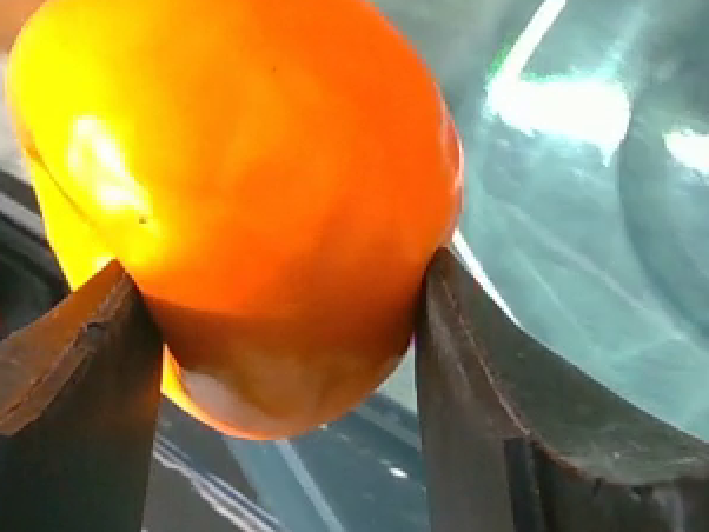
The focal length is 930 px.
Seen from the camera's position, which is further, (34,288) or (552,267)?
(34,288)

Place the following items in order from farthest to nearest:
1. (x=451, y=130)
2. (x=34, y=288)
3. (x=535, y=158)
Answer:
(x=34, y=288) > (x=535, y=158) > (x=451, y=130)

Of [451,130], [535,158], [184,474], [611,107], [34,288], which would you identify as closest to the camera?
[451,130]

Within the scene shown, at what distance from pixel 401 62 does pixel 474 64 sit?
0.156 meters

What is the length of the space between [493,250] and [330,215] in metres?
0.181

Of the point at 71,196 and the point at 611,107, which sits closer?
the point at 71,196

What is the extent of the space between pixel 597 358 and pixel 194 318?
18.5 centimetres

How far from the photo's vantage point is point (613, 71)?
0.249 meters

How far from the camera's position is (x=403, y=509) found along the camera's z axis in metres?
0.353

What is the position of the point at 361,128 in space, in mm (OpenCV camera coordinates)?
(1, -18, 118)

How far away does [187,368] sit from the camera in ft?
0.437

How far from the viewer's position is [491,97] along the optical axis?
0.276 metres

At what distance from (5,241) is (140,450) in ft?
1.309

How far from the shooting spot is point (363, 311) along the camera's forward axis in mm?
126

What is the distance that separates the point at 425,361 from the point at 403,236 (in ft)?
0.072

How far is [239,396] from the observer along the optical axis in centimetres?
13.5

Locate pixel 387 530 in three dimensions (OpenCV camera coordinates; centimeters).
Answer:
(1.2, 9.8, 36.1)

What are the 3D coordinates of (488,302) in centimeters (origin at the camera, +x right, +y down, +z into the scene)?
(1.7, 0.4, 11.8)

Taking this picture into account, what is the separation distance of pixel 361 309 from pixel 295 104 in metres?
0.029

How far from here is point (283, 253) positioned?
11.7 cm

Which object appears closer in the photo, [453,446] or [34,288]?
[453,446]

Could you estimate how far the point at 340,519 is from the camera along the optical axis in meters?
0.375

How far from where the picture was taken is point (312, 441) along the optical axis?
37.3 cm
